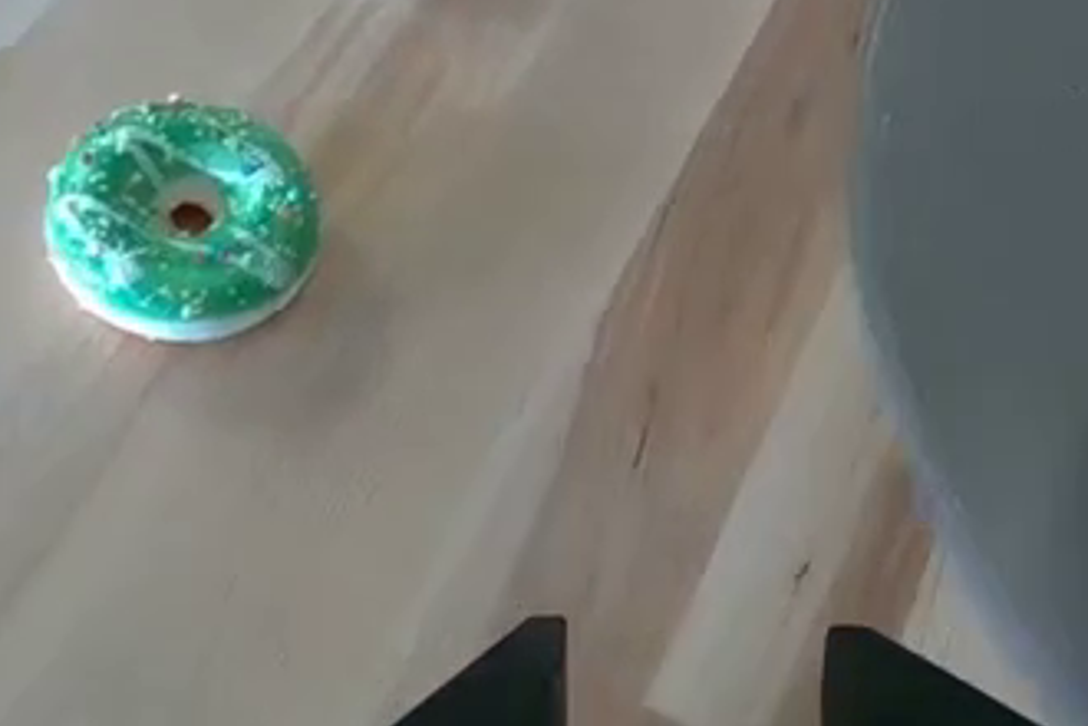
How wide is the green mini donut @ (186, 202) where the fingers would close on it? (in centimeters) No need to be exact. That'd be about 5 cm.
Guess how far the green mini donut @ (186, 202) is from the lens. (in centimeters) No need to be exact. Around 20 cm.
